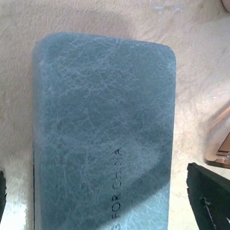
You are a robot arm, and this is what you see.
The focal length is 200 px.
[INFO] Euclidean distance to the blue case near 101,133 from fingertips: 0.028 m
